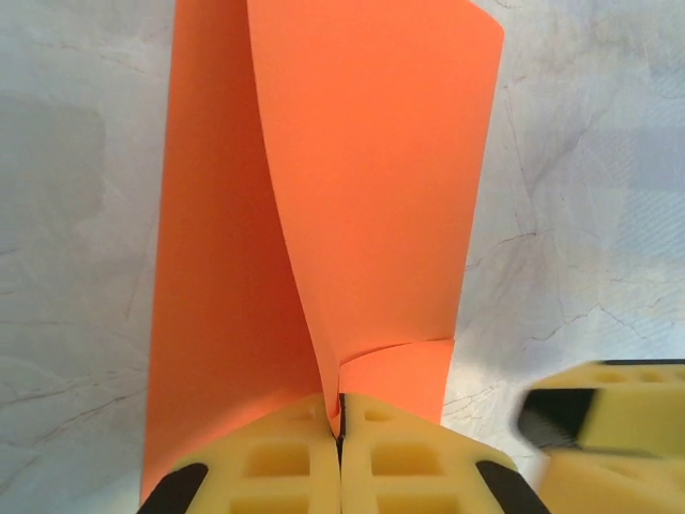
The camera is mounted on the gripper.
shallower of the spot at pixel [488, 465] and the spot at pixel [498, 356]:
spot at pixel [488, 465]
viewer distance to the desk located at [578, 193] (cm):
18.0
farther item, the spot at pixel [265, 436] vs the spot at pixel [543, 372]:
spot at pixel [543, 372]
camera range to the spot at pixel [480, 469] (cm):
6.0
